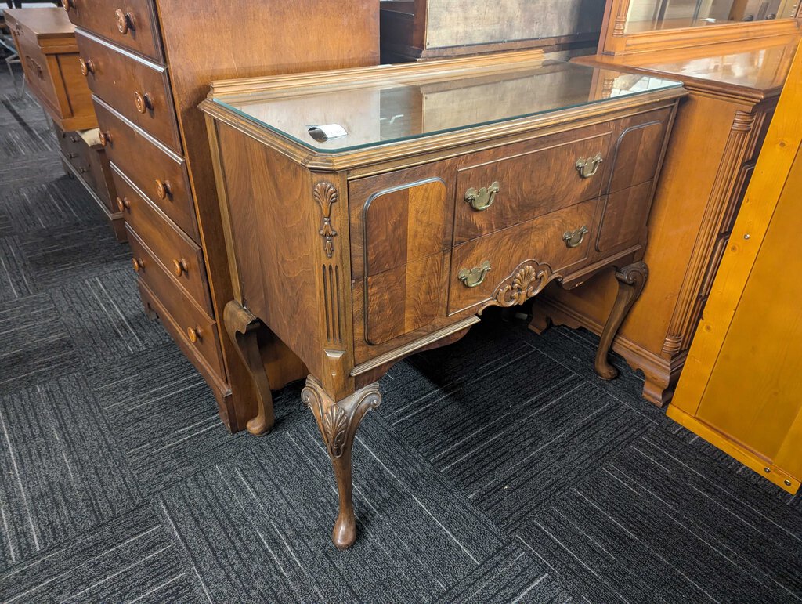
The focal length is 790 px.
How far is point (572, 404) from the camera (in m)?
2.354
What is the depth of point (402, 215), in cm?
155.2
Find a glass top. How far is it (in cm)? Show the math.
Position in the image: (431, 103)
Edge pixels: (216, 103), (678, 83)
Apparent size = sqrt((678 - 216)^2 + (103 - 83)^2) = 462 px
Actual size: about 100.6 cm
Depth = focal length * actual size / apparent size = 790 * 100.6 / 462 = 172.0 cm
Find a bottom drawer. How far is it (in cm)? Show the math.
Position in the image: (177, 305)
Edge pixels: (126, 226), (224, 374)
Apparent size = sqrt((224 - 126)^2 + (374 - 226)^2) = 178 px
Actual size: about 51.6 cm
Depth = focal length * actual size / apparent size = 790 * 51.6 / 178 = 229.0 cm
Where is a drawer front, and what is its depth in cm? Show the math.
Position in the image: (529, 181)
Edge pixels: (456, 215), (609, 146)
Apparent size = sqrt((609 - 456)^2 + (215 - 146)^2) = 168 px
Actual size: about 37.2 cm
Depth = focal length * actual size / apparent size = 790 * 37.2 / 168 = 174.9 cm
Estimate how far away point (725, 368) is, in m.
2.154
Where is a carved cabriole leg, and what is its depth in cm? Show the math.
Position in the image: (341, 444)
Edge pixels: (316, 380), (345, 547)
Apparent size = sqrt((345 - 316)^2 + (547 - 380)^2) = 169 px
Actual size: about 36.8 cm
Depth = focal length * actual size / apparent size = 790 * 36.8 / 169 = 172.0 cm
